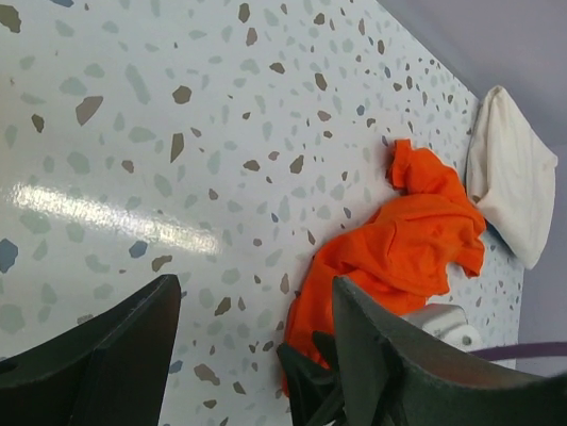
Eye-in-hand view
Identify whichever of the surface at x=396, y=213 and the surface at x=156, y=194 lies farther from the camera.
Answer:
the surface at x=396, y=213
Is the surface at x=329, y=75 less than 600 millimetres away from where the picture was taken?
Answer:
yes
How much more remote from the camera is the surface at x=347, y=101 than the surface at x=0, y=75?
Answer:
approx. 222 millimetres
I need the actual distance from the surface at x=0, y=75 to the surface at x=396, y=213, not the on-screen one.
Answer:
approx. 399 millimetres
